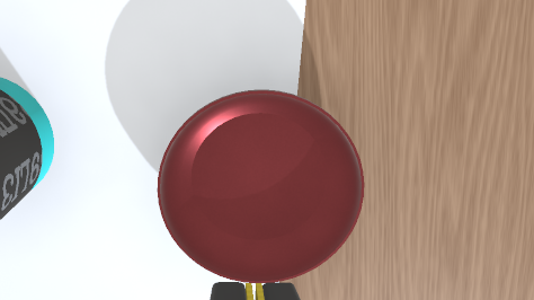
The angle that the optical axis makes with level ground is 73°.
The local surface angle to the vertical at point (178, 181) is 50°.
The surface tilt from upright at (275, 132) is 90°.
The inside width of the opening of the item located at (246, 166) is 82 mm.
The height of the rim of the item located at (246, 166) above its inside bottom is 17 mm.
